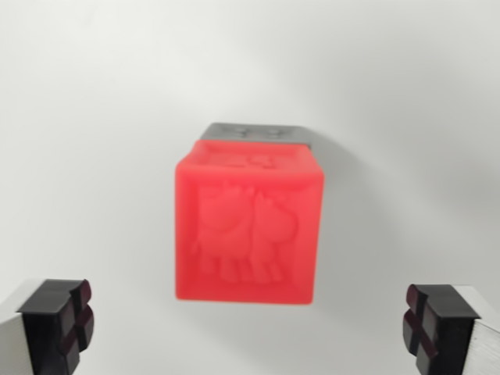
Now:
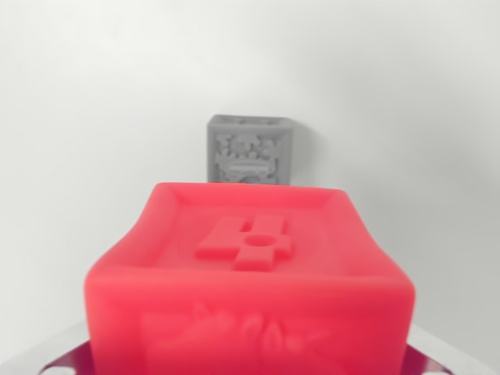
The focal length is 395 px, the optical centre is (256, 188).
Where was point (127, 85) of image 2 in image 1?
[103, 86]
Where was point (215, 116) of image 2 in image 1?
[213, 123]
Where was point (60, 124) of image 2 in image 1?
[22, 134]
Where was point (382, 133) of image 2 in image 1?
[420, 146]
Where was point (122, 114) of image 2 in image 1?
[97, 122]
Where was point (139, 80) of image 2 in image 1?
[118, 80]
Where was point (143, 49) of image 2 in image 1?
[122, 41]
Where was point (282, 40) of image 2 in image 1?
[296, 29]
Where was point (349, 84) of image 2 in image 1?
[380, 85]
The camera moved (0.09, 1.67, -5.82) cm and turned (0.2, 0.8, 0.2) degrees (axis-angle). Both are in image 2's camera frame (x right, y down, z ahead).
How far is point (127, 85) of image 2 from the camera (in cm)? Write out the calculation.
Match in image 1: (103, 86)
Lens distortion: small
Without the rotation = (103, 86) rotated by (-0.2, -0.8, -0.2) degrees = (96, 87)
Shift in x = 96 - 127 = -31 px
Pixels from centre = 96 - 256 = -160 px
Depth = (focal length * move right - pixels from centre * move ahead) / shift = (395 * 0.09 - (-160) * (-5.82)) / (-31) = (35.55 - 931.2) / (-31) = -895.65 / (-31) = 28.9 cm
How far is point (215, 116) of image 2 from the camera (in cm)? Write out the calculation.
Match in image 1: (213, 123)
Lens distortion: small
Without the rotation = (213, 123) rotated by (-0.2, -0.8, -0.2) degrees = (207, 124)
Shift in x = 207 - 215 = -8 px, too small to triangulate
Depth by eye: about 29.2 cm
